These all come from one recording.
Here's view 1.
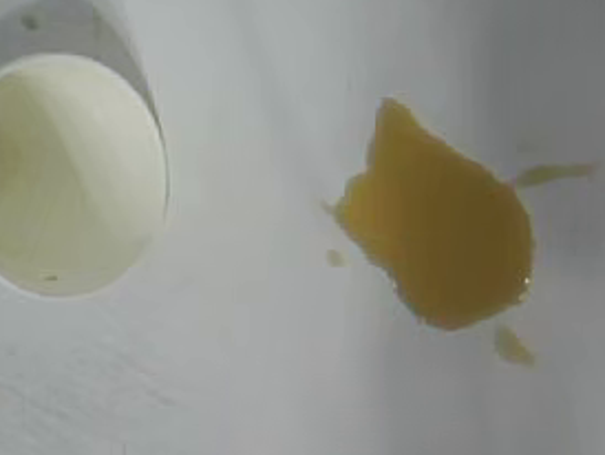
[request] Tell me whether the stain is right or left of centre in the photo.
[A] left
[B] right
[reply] B
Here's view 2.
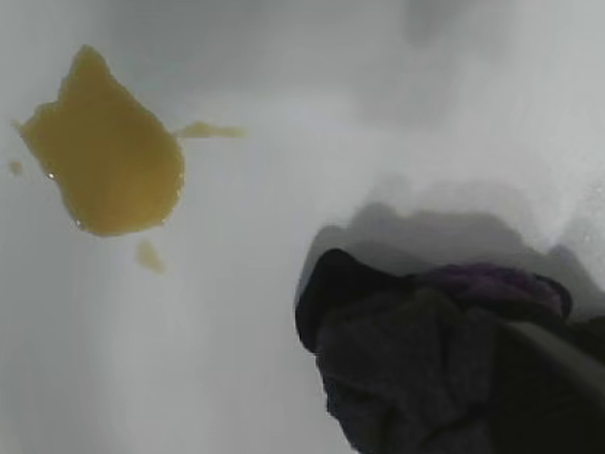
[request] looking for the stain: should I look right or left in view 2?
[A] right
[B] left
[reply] B
